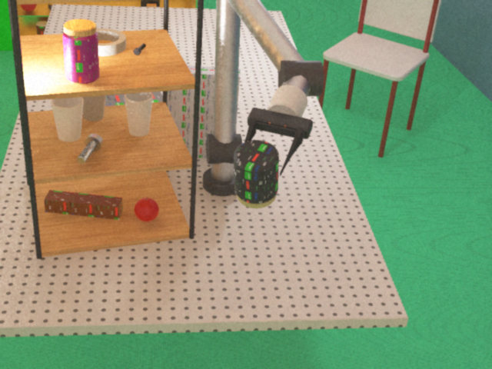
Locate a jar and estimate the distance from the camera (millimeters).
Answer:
(256, 173), 1389 millimeters

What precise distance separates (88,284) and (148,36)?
0.61m

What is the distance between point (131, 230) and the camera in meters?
1.81

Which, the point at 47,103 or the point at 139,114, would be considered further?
the point at 47,103

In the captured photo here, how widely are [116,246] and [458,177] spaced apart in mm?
2410

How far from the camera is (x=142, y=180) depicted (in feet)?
6.56

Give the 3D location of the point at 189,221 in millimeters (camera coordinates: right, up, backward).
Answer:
(-143, -92, -1879)

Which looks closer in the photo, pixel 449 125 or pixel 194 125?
pixel 194 125

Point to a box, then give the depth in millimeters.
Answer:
(83, 204), 1824 millimeters

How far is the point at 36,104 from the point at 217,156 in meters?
0.74

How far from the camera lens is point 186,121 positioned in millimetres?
2075

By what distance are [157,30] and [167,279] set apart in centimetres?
61.6

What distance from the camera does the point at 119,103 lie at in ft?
7.61

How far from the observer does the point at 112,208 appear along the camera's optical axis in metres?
1.82

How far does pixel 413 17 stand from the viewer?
3835mm

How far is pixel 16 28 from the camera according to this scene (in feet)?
4.62

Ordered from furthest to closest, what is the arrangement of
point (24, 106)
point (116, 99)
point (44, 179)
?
point (116, 99) → point (44, 179) → point (24, 106)

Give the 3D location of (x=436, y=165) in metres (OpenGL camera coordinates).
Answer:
(0.977, 0.097, -3.817)

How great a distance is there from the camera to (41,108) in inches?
91.40
